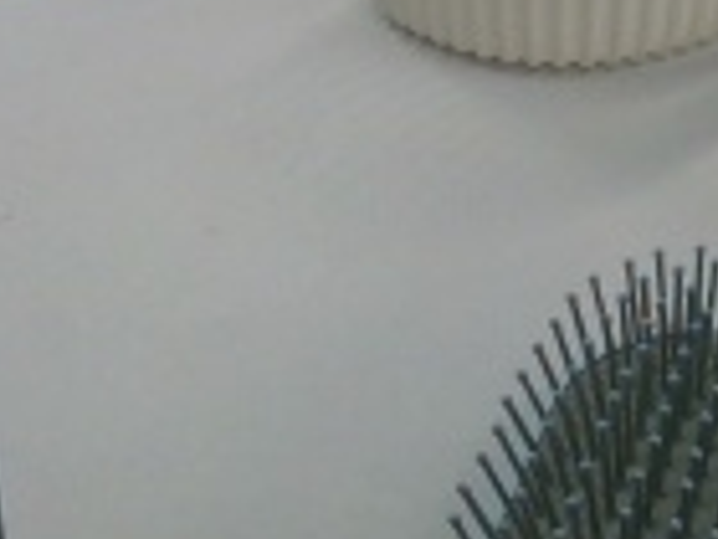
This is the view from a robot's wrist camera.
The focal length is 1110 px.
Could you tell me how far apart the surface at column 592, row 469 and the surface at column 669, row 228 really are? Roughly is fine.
0.09 metres

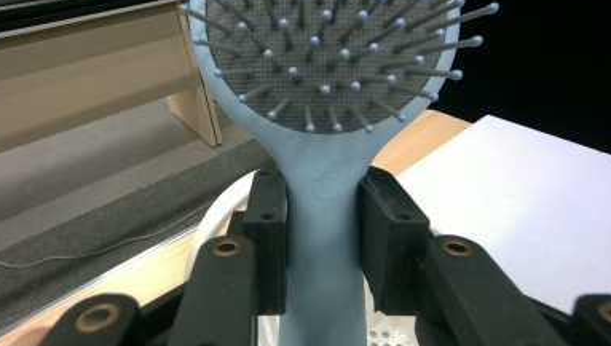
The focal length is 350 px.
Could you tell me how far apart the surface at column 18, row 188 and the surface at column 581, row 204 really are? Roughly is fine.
2.04 metres

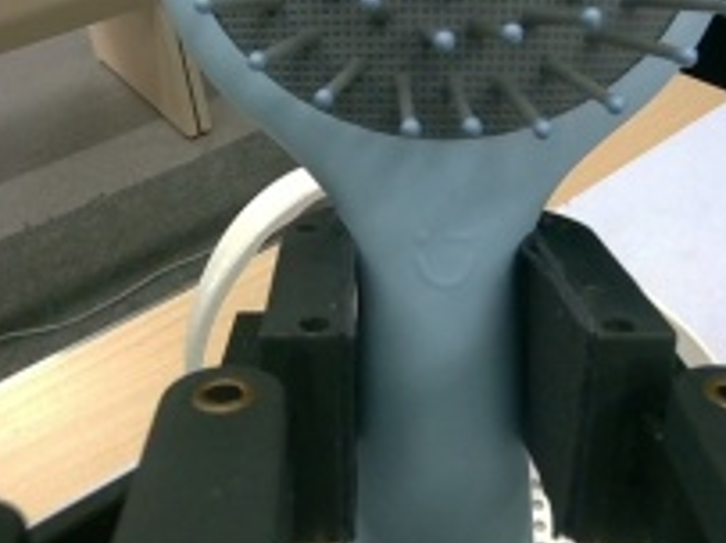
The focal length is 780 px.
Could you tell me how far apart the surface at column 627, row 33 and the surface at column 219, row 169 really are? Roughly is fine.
1.69 metres

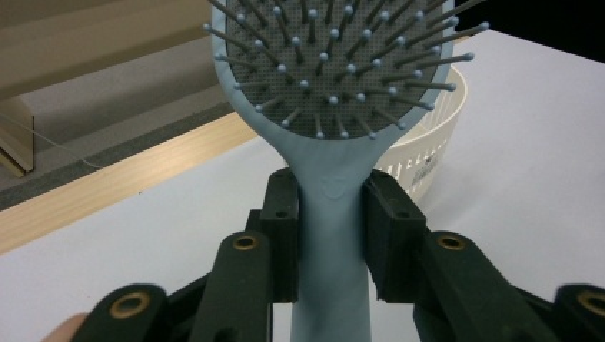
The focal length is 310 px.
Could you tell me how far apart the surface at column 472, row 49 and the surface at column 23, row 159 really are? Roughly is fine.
1.87 metres

